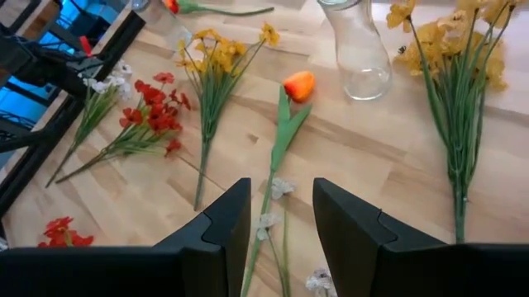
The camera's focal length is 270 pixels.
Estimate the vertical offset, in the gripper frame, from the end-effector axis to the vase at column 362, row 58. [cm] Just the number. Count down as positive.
-4.3
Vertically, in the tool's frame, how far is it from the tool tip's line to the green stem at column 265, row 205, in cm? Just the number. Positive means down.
12.8
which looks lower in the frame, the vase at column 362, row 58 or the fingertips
the fingertips
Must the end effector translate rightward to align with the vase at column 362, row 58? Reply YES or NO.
YES
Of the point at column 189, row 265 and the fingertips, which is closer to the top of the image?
the fingertips
